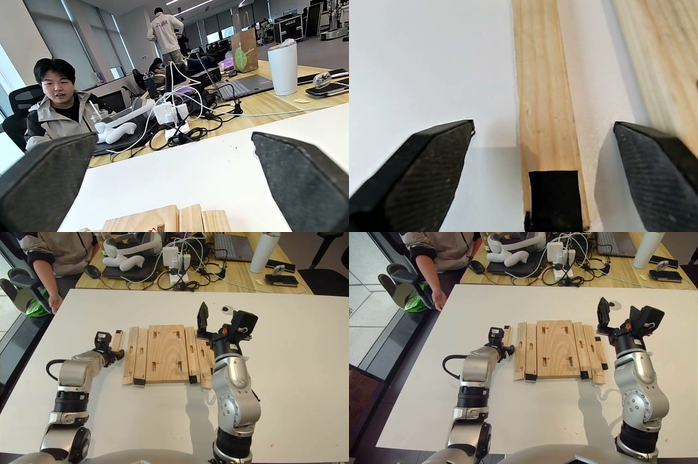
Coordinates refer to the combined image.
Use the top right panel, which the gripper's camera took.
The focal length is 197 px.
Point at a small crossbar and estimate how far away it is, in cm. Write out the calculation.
Location: (547, 123)
Opposite edges: (517, 103), (572, 97)
Span in the image = sqrt((572 - 517)^2 + (103 - 97)^2) = 55 px
Physical span ≈ 2.8 cm
Depth = focal length * physical span / span in the image = 197 * 2.8 / 55 = 10.0 cm
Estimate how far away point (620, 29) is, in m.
0.12
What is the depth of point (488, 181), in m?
0.10
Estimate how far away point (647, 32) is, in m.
0.10
